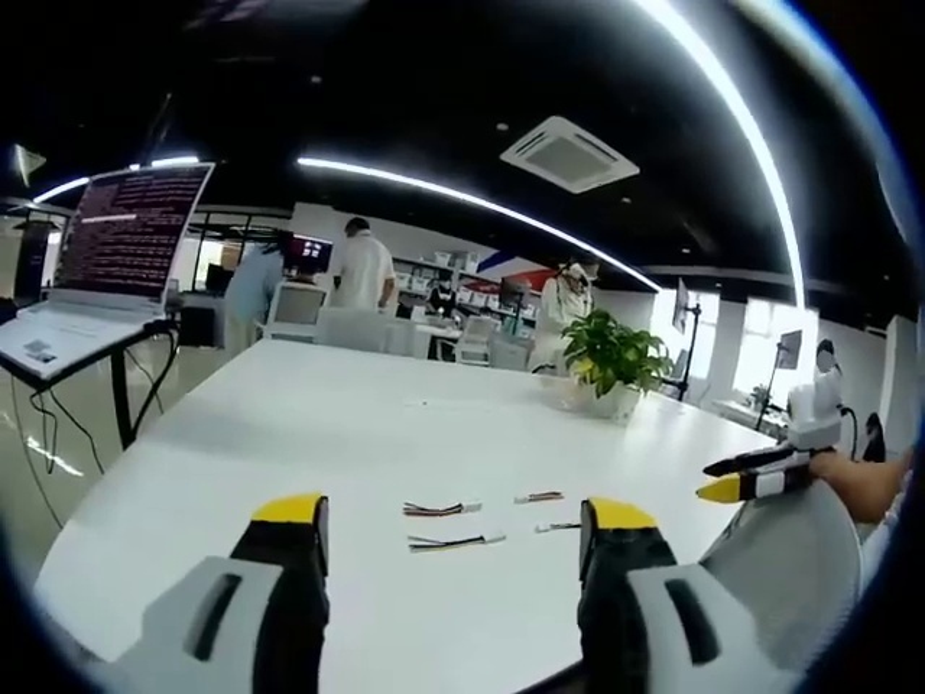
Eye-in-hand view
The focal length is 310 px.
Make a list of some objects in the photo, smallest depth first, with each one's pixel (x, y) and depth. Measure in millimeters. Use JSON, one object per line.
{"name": "green potted plant", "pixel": [617, 363], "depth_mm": 817}
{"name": "white office chair", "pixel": [353, 328], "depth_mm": 1250}
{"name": "white office chair", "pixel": [401, 333], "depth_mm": 1319}
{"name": "black computer monitor", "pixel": [680, 311], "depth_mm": 1841}
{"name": "white office chair", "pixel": [294, 310], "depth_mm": 2021}
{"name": "ceiling air conditioner", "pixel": [557, 151], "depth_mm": 2156}
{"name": "black computer monitor", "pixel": [307, 255], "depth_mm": 2917}
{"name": "white office chair", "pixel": [473, 347], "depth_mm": 3202}
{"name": "white office chair", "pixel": [506, 353], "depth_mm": 3377}
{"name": "black computer monitor", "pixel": [218, 278], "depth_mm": 3706}
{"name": "black computer monitor", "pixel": [515, 292], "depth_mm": 4765}

